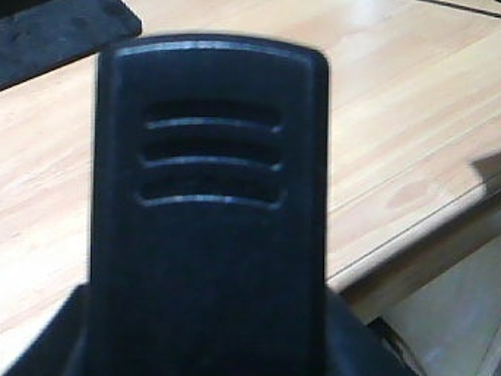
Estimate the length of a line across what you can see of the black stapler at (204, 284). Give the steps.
Real span ≈ 3.1 cm
Endpoints: (89, 282), (324, 287)
Span in pixels = √((324 − 89)² + (287 − 282)²) = 235 px
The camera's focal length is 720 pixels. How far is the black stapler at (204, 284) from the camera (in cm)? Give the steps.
Distance = focal length × real span ÷ span in pixels = 720 × 3.1 ÷ 235 = 9.5 cm
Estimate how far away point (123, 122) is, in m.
0.097
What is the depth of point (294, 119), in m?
0.097
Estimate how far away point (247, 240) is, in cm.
9.4
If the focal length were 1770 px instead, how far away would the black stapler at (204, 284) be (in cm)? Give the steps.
Distance = focal length × real span ÷ span in pixels = 1770 × 3.1 ÷ 235 = 23.3 cm
